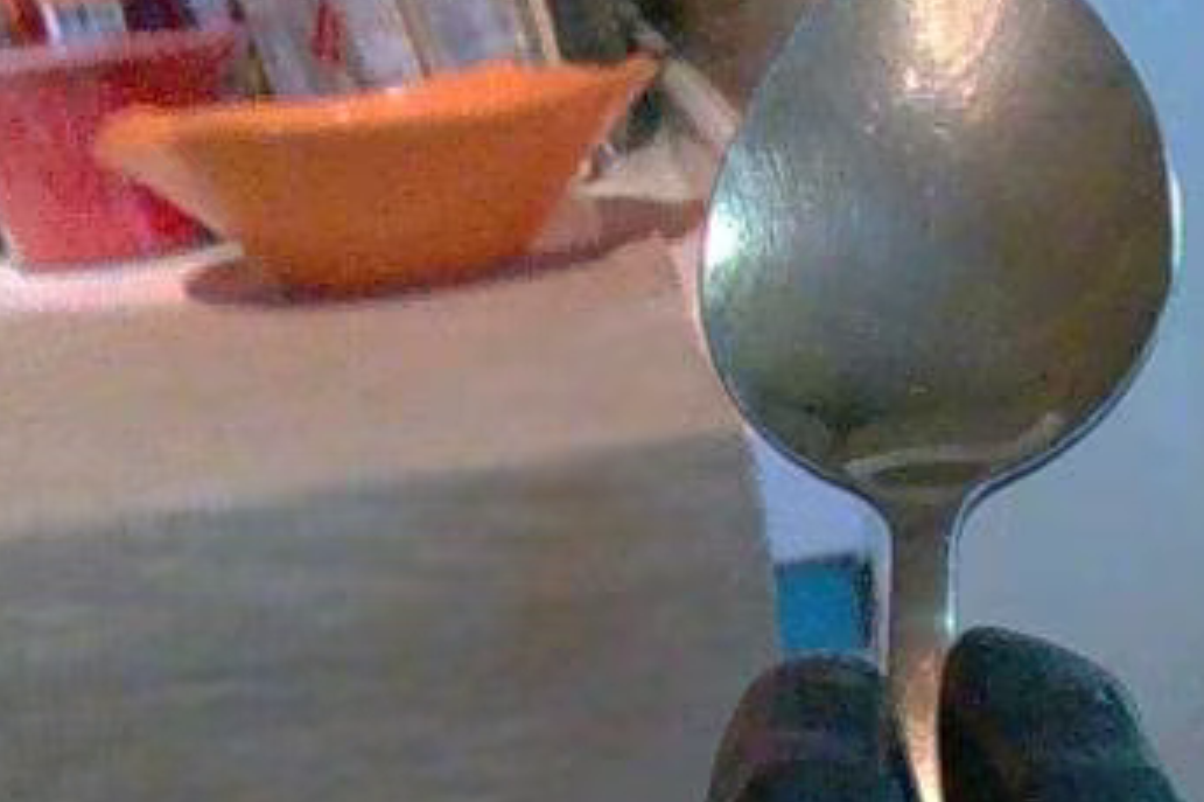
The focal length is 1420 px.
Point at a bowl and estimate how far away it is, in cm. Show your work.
Location: (19, 110)
Edges: (75, 47), (98, 260)
Span in pixels = √((98 − 75)² + (260 − 47)²) = 214 px
Actual span ≈ 7.9 cm
Distance from the camera = focal length × actual span ÷ span in pixels = 1420 × 7.9 ÷ 214 = 52.4 cm
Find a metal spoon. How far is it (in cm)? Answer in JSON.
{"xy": [939, 250], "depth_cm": 12.0}
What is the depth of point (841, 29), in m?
0.13
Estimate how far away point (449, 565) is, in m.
0.30
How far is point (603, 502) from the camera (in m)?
0.30
